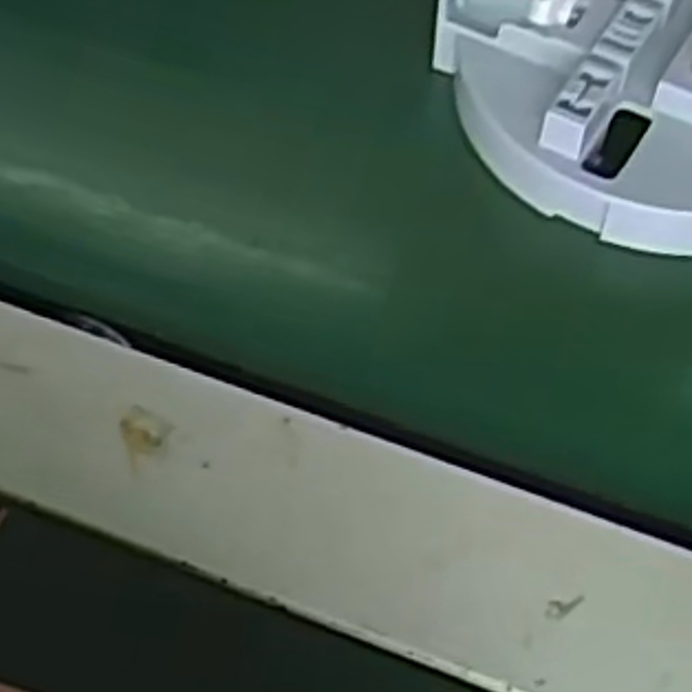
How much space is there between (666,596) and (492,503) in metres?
0.037

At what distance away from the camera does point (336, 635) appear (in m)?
0.229

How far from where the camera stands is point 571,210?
0.284 metres

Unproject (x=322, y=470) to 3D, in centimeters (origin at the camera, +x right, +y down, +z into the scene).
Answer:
(-0.5, 2.4, 24.8)

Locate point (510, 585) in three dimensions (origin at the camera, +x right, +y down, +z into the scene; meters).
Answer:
(0.030, 0.044, 0.231)

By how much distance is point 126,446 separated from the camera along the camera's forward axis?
0.819 ft

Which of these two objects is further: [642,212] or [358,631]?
[642,212]

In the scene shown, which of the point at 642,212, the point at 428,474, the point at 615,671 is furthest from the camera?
the point at 642,212

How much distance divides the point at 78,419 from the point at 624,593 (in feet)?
0.366

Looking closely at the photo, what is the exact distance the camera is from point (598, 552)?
9.31 inches

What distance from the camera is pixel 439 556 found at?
0.771ft

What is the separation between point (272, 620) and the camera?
0.232 m

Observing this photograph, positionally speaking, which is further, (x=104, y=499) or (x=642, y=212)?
(x=642, y=212)

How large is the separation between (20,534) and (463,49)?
157mm

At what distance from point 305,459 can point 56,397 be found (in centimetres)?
5.2

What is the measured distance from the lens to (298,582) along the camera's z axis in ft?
0.765

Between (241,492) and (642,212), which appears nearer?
(241,492)

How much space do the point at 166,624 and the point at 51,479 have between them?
3.7cm

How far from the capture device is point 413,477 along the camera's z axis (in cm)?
24.6

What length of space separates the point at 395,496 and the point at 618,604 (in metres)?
0.046

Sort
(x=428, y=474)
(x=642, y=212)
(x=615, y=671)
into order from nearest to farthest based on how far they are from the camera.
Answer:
1. (x=615, y=671)
2. (x=428, y=474)
3. (x=642, y=212)

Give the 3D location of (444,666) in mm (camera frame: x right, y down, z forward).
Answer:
(18, 58, 226)

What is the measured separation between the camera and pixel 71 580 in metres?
0.240
